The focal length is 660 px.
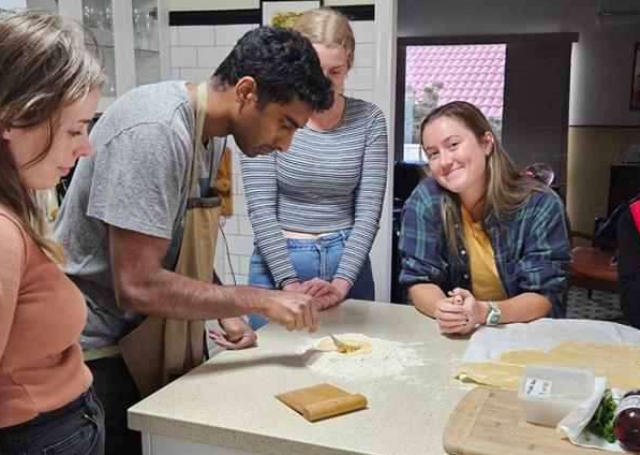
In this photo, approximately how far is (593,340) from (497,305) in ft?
0.77

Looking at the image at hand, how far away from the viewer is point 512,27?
6738 millimetres

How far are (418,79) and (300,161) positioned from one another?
225 inches

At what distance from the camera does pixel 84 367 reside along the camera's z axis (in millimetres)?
986

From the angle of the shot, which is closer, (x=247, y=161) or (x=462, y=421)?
(x=462, y=421)

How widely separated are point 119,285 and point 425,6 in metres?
6.46

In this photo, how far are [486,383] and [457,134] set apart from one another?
28.8 inches

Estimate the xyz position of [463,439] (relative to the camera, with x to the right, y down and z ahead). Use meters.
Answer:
(0.22, 0.33, 1.02)

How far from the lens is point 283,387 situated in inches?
49.9

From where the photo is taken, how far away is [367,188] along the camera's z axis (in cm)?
207

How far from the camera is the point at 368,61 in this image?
2.90m

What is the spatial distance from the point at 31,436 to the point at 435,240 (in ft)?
3.78

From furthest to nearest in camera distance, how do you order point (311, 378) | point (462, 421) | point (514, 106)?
point (514, 106)
point (311, 378)
point (462, 421)

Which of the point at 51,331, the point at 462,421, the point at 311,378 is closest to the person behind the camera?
the point at 51,331

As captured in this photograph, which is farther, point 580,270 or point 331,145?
point 580,270

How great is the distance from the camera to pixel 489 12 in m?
6.79

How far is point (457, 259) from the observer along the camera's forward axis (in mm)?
1773

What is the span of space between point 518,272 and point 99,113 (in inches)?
73.3

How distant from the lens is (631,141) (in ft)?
21.4

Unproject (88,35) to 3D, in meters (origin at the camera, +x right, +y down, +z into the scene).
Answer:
(-0.32, -0.26, 0.93)

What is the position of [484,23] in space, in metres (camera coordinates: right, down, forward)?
(1.68, -2.09, 6.83)

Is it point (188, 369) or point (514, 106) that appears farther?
point (514, 106)

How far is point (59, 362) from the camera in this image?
36.4 inches
